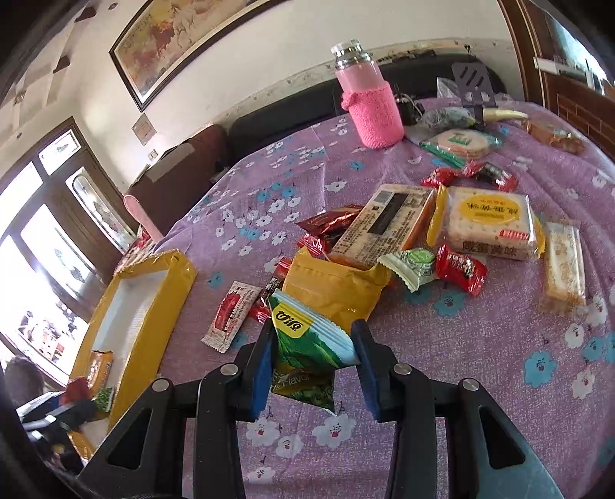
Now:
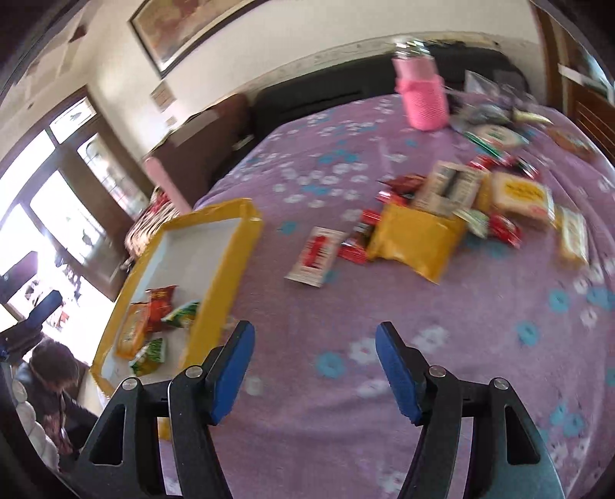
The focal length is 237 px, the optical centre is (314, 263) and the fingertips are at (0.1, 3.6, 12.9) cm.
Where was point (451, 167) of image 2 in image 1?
[394, 190]
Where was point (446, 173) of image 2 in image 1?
[386, 200]
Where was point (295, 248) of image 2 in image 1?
[215, 305]
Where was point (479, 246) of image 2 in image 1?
[420, 297]
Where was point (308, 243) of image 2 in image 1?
[223, 302]
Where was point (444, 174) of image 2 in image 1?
[383, 201]
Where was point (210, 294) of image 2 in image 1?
[132, 356]
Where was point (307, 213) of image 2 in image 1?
[235, 263]
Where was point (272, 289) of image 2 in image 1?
[190, 350]
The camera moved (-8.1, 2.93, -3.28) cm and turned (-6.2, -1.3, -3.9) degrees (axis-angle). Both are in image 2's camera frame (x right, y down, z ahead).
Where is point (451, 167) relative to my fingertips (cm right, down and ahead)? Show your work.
Same point in image 1: (394, 190)
Lens distortion: too large to triangulate
Depth ≈ 23.7 cm
Right of the camera ≈ 16.8 cm
Down from the camera ≈ -11.8 cm
From the fingertips = (right, down, depth) − fingertips = (16.8, -11.8, 23.7) − (0.1, 3.6, 12.9) = (16.7, -15.4, 10.8) cm
Would closing now pinch that exact spot? no
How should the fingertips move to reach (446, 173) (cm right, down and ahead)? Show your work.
Same point in image 1: (386, 200)
Lens distortion: too large to triangulate
Depth ≈ 23.4 cm
Right of the camera ≈ 15.7 cm
Down from the camera ≈ -10.7 cm
From the fingertips = (right, down, depth) − fingertips = (15.7, -10.7, 23.4) − (0.1, 3.6, 12.9) = (15.6, -14.3, 10.5) cm
Would closing now pinch that exact spot? no
